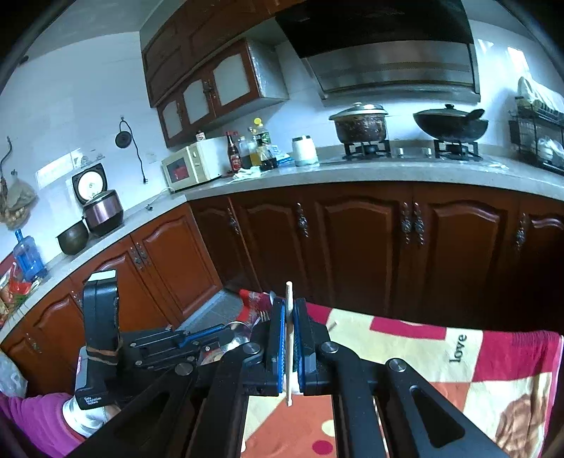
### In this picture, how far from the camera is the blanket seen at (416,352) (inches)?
Approx. 12.8 in

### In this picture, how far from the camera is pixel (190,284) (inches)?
Approx. 51.6 in

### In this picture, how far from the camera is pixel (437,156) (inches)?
Approx. 22.6 in

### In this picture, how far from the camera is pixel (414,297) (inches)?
Approx. 29.4 in

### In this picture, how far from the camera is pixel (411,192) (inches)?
Approx. 22.6 in

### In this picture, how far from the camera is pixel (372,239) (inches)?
Approx. 29.1 in

